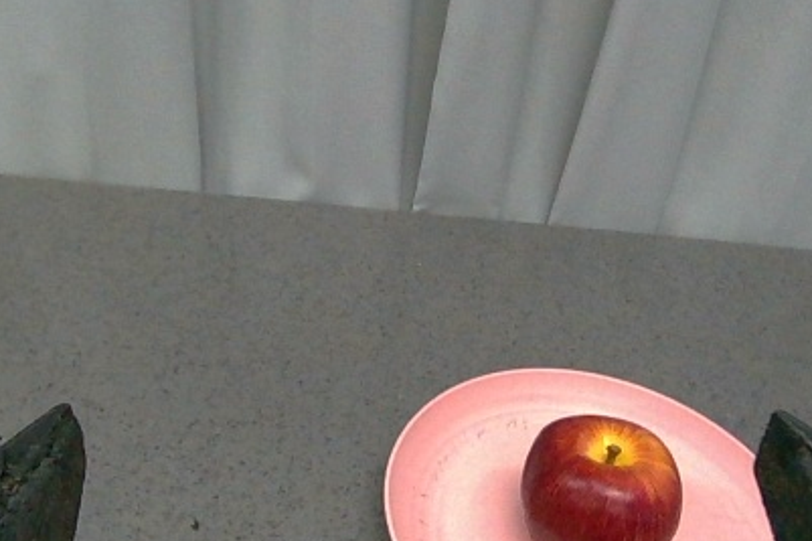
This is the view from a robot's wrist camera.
Operator: How far should the end effector advance along its axis to be level with the apple seen at (598, 479)?
Options: 44.2 centimeters | 21.0 centimeters | 92.8 centimeters
Robot: 21.0 centimeters
Operator: Please report the left/right offset of the apple seen at (598, 479) from the gripper.
Options: left by 11.4 centimeters | right by 11.4 centimeters
Robot: right by 11.4 centimeters
Operator: Tell me whether the hand should shift up or down, as the wrist camera sees it, to point at the apple seen at (598, 479).
Options: up | down
Robot: down
